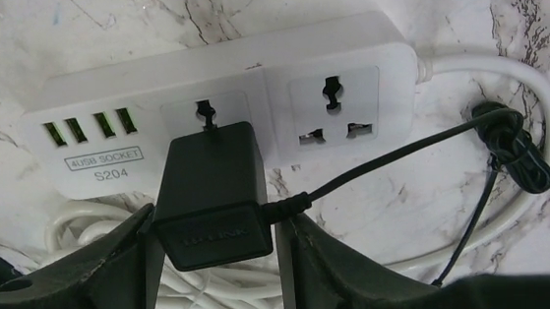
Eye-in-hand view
<question>Told to pick the object farther right in the photo, which should the robot choose: the white power strip or the plug?</question>
<answer>the plug</answer>
<question>If the wrist rolled 180 degrees so the camera is upside down, would the plug show up to the right or left of the white power strip?</question>
<answer>left</answer>
<question>If pixels are streamed from the bottom row upward, does the white power strip arrive after the plug?</question>
<answer>yes</answer>
<question>Would the plug have a bigger row number than the white power strip in an image array where row 0 is the top?</question>
<answer>yes</answer>
